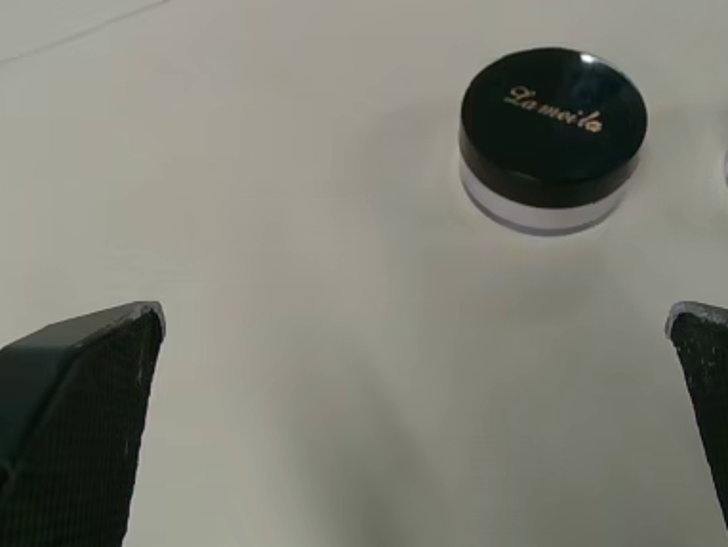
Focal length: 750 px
The spot at pixel (x=334, y=475): less than 30 cm from camera? yes
The spot at pixel (x=363, y=319): less than 40 cm from camera? yes
The spot at pixel (x=115, y=496): less than 14 cm from camera? yes
The spot at pixel (x=540, y=138): less than 30 cm from camera? yes
The spot at pixel (x=707, y=193): less than 11 cm from camera? no
The spot at pixel (x=361, y=464): less than 50 cm from camera? yes
Could you estimate how far the spot at pixel (x=305, y=418) is from the camera? around 21.0 cm
